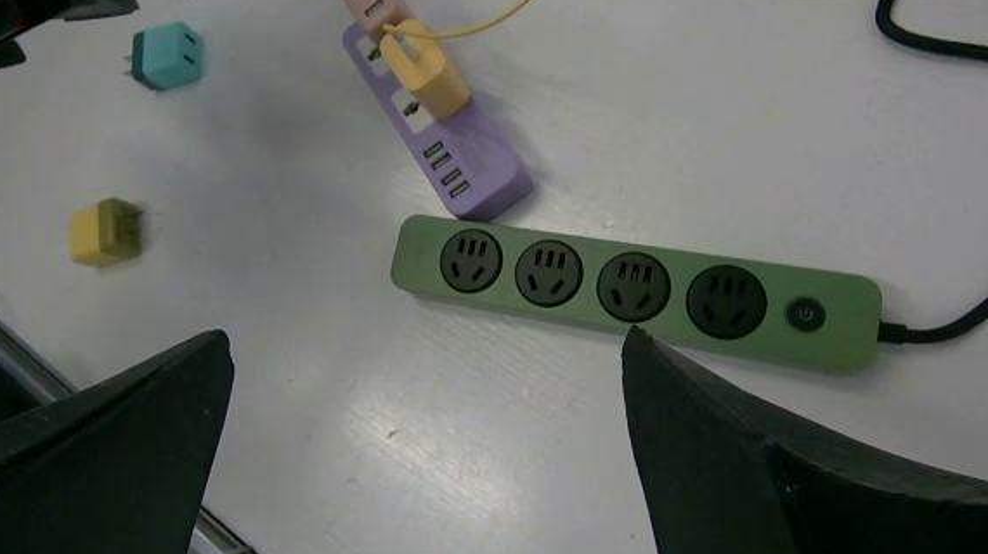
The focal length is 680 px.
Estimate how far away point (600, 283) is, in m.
0.353
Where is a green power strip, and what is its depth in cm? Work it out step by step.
Position in the image: (704, 302)
Edges: (395, 256), (877, 328)
Apparent size = sqrt((877 - 395)**2 + (328 - 256)**2) = 487 px
Actual size ~ 24.6 cm
Depth = focal length * actual size / apparent size = 680 * 24.6 / 487 = 34.3 cm
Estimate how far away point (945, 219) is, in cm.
33.1
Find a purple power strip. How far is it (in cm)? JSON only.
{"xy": [461, 154], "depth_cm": 39.7}
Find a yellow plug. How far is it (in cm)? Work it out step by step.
Position in the image: (420, 61)
Edges: (401, 37), (454, 113)
Apparent size = sqrt((454 - 401)**2 + (113 - 37)**2) = 93 px
Actual size ~ 5.3 cm
Depth = focal length * actual size / apparent size = 680 * 5.3 / 93 = 38.8 cm
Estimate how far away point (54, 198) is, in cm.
55.4
